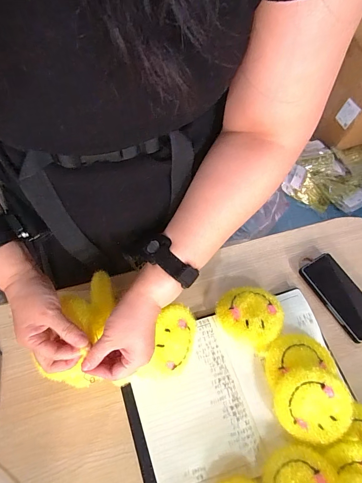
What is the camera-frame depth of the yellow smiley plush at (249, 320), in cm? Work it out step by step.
Opposite edges: (223, 295), (280, 334)
True size parallel to the image plane: about 12.2 cm
Apparent size = sqrt((280 - 223)^2 + (334 - 295)^2) = 69 px
Focal length: about 300 px
Depth = focal length * true size / apparent size = 300 * 12.2 / 69 = 53.0 cm
